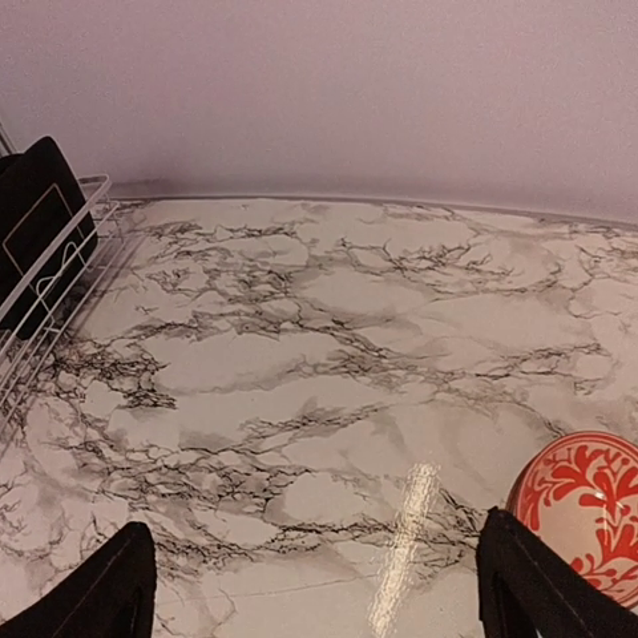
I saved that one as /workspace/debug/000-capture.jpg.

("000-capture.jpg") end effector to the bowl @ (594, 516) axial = 10.1 centimetres
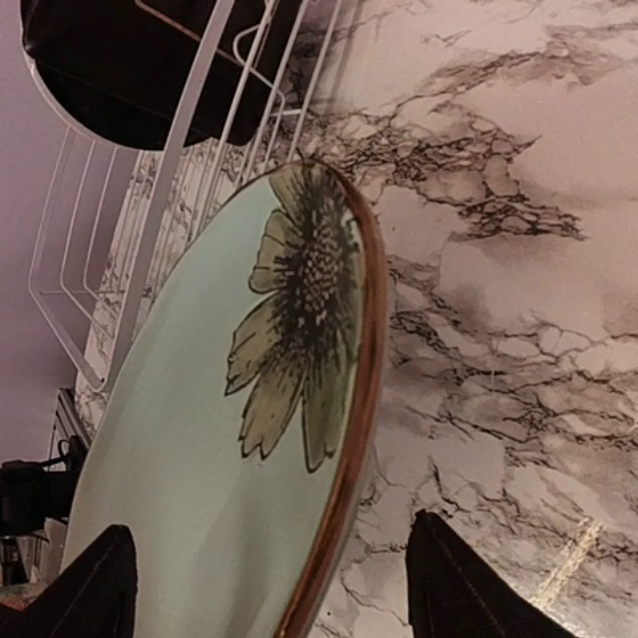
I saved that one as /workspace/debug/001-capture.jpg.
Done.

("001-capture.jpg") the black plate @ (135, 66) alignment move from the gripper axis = left: 7.3 centimetres and up: 11.5 centimetres
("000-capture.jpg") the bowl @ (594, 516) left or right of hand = right
